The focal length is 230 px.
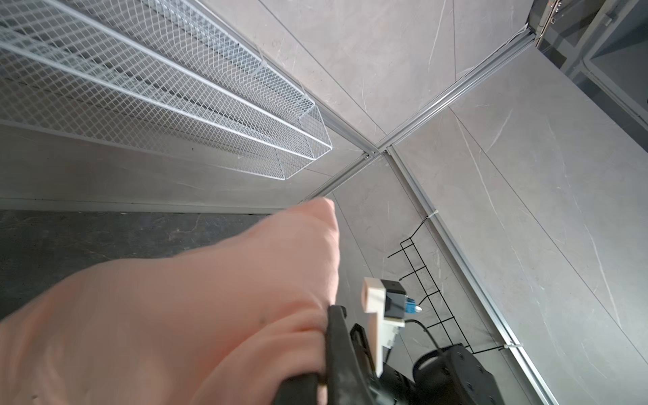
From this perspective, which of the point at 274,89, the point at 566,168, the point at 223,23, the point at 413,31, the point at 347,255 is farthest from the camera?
the point at 347,255

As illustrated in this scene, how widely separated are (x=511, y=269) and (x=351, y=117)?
1.943 ft

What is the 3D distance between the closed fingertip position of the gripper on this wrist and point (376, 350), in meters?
0.204

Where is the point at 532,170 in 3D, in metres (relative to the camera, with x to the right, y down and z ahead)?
(0.568, -0.060, 0.616)

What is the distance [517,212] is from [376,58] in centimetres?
54.8

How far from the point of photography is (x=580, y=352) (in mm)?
547

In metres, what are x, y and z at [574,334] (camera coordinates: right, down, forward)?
(0.615, 0.321, 0.554)

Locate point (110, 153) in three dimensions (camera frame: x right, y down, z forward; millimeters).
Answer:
(-382, -68, 405)

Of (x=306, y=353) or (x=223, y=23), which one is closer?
(x=306, y=353)

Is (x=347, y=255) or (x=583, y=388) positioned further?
(x=347, y=255)

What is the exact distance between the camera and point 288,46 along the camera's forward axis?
380mm

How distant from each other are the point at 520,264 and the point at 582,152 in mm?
304

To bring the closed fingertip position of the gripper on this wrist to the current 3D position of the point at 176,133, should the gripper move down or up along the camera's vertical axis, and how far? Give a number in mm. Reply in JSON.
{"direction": "up", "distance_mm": 159}

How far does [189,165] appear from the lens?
0.515 meters

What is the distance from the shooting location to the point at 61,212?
1.353 feet

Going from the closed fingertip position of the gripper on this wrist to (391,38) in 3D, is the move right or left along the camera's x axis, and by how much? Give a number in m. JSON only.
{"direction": "right", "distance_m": 0.137}

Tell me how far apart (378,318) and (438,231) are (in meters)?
0.552

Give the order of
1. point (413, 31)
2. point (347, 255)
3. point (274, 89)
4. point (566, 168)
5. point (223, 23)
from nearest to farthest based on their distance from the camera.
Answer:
point (223, 23), point (274, 89), point (413, 31), point (566, 168), point (347, 255)

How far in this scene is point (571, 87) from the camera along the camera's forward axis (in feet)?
1.913

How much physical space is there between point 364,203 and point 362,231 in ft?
0.331

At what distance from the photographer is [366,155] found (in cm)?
85.0

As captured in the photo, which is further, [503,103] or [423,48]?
[503,103]

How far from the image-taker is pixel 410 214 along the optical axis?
78.1 cm

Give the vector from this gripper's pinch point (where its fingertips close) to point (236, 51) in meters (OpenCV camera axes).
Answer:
(-0.128, -0.249, 0.241)

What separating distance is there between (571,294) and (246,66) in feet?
2.859

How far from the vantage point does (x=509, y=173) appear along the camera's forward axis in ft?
2.109

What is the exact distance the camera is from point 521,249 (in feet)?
2.026
